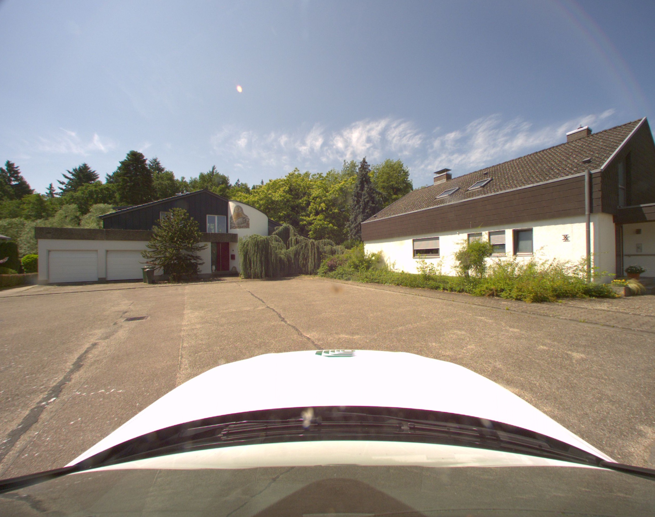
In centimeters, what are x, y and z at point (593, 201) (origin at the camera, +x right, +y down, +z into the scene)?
(876, -185, 821)

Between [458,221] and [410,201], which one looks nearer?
[458,221]

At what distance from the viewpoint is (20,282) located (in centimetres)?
1766

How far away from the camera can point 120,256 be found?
17252 millimetres

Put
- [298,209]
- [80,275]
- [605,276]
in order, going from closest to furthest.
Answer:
[605,276], [80,275], [298,209]

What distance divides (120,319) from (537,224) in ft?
48.4

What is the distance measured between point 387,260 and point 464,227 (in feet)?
19.9

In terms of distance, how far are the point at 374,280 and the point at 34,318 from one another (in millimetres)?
12689

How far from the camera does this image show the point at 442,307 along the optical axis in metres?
6.91

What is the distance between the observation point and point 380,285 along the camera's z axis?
1206cm

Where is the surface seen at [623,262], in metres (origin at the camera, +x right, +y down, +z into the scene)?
(11.82, 0.20, 9.94)

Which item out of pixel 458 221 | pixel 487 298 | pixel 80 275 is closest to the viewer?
pixel 487 298

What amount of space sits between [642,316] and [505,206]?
6448 millimetres

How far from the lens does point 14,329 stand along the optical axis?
572 cm

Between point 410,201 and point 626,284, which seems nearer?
point 626,284

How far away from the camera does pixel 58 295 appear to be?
11640 mm

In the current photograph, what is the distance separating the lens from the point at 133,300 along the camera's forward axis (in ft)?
32.3

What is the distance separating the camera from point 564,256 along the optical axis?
9.02m

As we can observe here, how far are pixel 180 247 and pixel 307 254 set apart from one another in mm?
9748

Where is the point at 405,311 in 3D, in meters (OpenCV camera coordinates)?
(1.96, 1.43, 6.53)

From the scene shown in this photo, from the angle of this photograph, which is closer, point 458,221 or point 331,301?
point 331,301

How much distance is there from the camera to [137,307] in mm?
8305

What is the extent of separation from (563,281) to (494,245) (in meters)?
3.43
